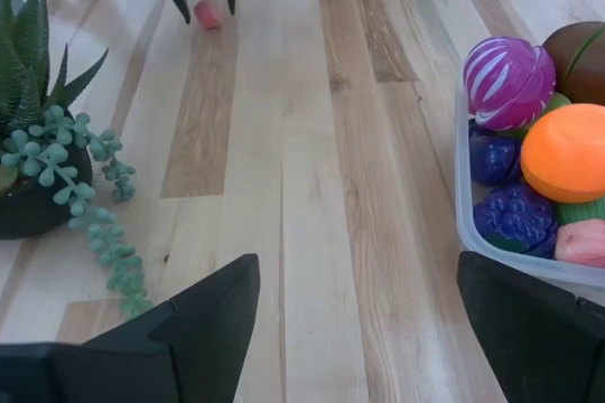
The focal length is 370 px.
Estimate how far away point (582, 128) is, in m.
0.18
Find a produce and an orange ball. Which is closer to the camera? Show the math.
Produce: at (509, 71), depth ≈ 20.8 cm
Orange ball: at (582, 146), depth ≈ 18.1 cm
Comparison: 18.1 < 20.8
Answer: orange ball
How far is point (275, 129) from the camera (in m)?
0.30
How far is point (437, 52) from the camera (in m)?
0.36
